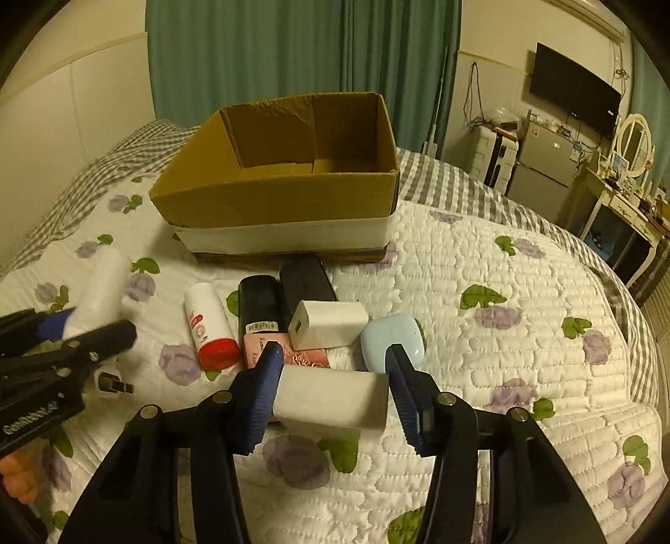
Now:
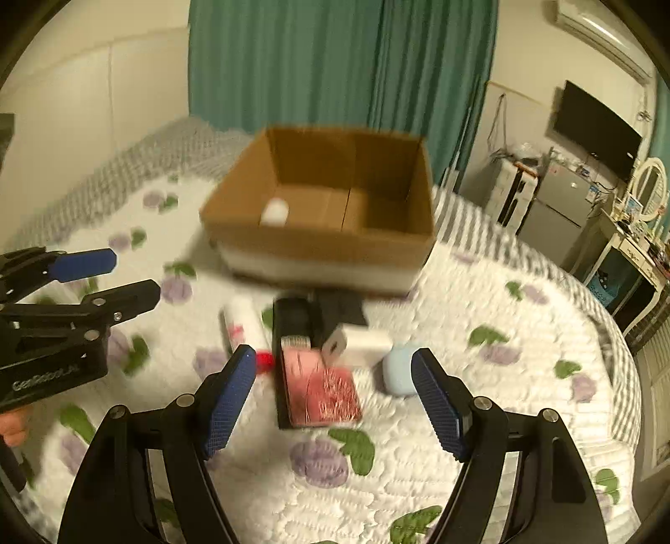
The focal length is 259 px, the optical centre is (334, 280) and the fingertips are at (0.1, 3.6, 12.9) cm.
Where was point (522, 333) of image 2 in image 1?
[520, 291]
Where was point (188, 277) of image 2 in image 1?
[152, 273]
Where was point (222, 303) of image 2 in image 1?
[184, 293]
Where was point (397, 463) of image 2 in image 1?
[386, 456]
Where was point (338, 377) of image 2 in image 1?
[309, 361]
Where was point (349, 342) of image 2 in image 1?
[311, 320]
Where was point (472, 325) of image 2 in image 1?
[462, 286]
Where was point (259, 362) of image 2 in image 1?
[224, 353]
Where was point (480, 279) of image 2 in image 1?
[465, 236]
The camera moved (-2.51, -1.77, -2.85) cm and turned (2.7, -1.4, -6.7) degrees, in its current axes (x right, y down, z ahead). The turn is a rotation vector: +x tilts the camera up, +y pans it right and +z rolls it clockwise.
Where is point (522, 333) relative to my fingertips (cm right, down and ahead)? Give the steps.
Match in image 1: (520, 291)
Lens distortion: too large to triangulate
Depth by eye: about 23.8 cm
Right of the camera: about 21.7 cm
Down from the camera: about 6.1 cm
From the fingertips = (right, down, depth) - fingertips = (21.7, 6.1, 23.8) - (0.1, 3.6, 12.9) = (21.6, 2.5, 10.9) cm
Would closing now pinch that exact spot? no
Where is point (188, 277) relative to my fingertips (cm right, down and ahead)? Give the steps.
Match in image 1: (152, 273)
Lens distortion: too large to triangulate
Depth by eye: about 28.0 cm
Right of the camera: about -17.8 cm
Down from the camera: about -0.5 cm
From the fingertips = (right, down, depth) - fingertips = (-17.8, -0.5, 28.0) - (0.1, 3.6, 12.9) = (-17.9, -4.1, 15.1) cm
Would closing now pinch that exact spot? no
